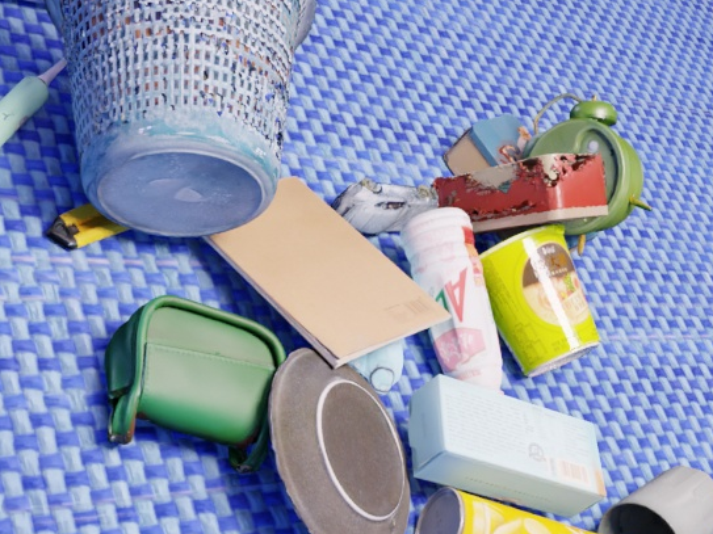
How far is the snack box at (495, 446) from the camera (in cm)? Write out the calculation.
Edge pixels: (408, 424), (605, 477)
Physical size ≈ 17.3 cm
Apparent size = sqrt((605 - 408)^2 + (477 - 424)^2) = 204 px
Focal length ≈ 1200 px
Distance from the camera = focal length * physical size / apparent size = 1200 * 17.3 / 204 = 101.8 cm
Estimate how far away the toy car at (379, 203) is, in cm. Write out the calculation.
Edge pixels: (340, 195), (435, 207)
Physical size ≈ 9.3 cm
Apparent size = sqrt((435 - 340)^2 + (207 - 195)^2) = 96 px
Distance from the camera = focal length * physical size / apparent size = 1200 * 9.3 / 96 = 116.2 cm
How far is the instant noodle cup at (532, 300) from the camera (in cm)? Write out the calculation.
Edge pixels: (514, 234), (560, 366)
Physical size ≈ 13.6 cm
Apparent size = sqrt((560 - 514)^2 + (366 - 234)^2) = 140 px
Distance from the camera = focal length * physical size / apparent size = 1200 * 13.6 / 140 = 116.6 cm
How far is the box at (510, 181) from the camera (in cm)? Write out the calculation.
Edge pixels: (433, 183), (604, 183)
Physical size ≈ 18.2 cm
Apparent size = 604 - 433 = 171 px
Distance from the camera = focal length * physical size / apparent size = 1200 * 18.2 / 171 = 127.7 cm
